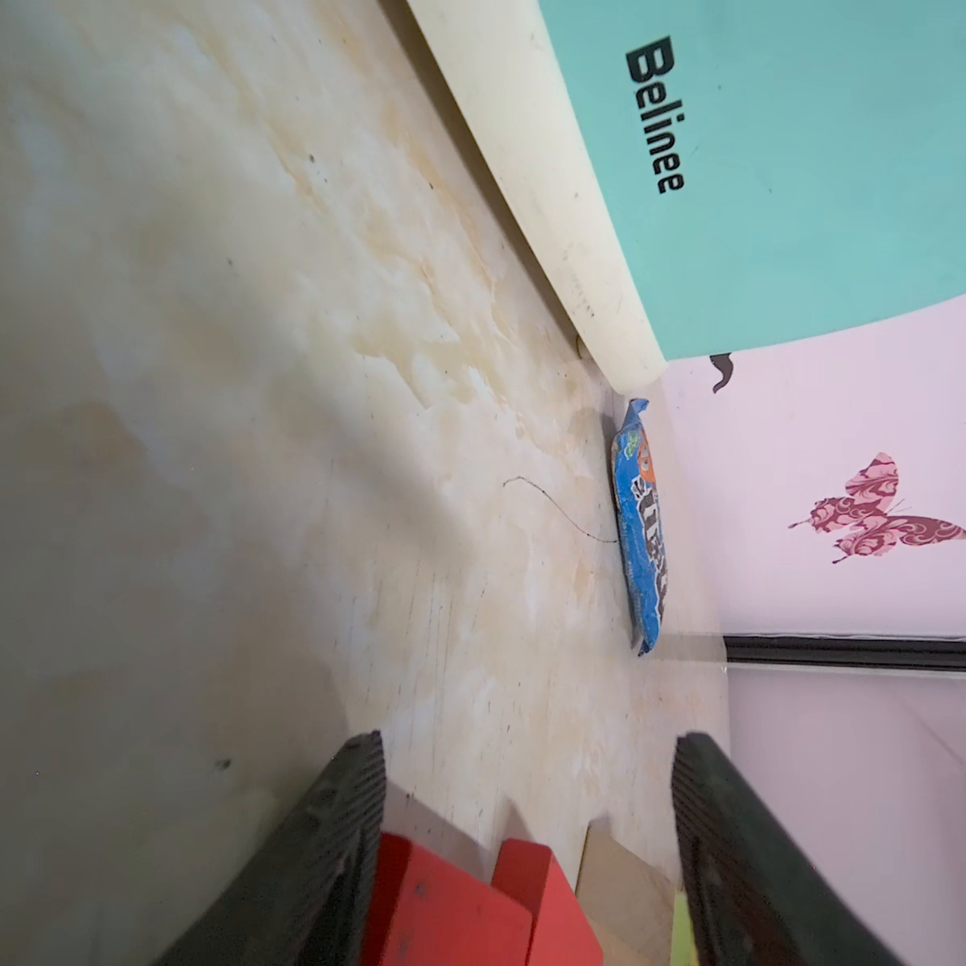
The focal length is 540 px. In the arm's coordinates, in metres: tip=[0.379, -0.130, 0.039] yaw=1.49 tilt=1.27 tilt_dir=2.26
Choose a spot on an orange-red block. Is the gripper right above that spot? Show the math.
Orange-red block: at (528, 877)
Where the gripper would land: (381, 753)
Error right in the picture ≈ 0.052 m
Error up in the picture ≈ -0.037 m
Picture right, in the arm's axes = (cos(yaw), sin(yaw)) = (cos(1.49), sin(1.49)) = (0.081, 0.997)
Picture up, in the arm's axes = (-sin(yaw), cos(yaw)) = (-0.997, 0.081)
Move = error right * picture right + error up * picture up = 0.052 * (0.081, 0.997) + (-0.037) * (-0.997, 0.081) = (0.041, 0.049) m
Goal = tip + move = (0.379, -0.130) + (0.041, 0.049) = (0.420, -0.081) m
Distance to move = sqrt(0.041^2 + 0.049^2) = 0.064 m
Lined up (within 0.02 m)? 0.064 >= 0.02, so no
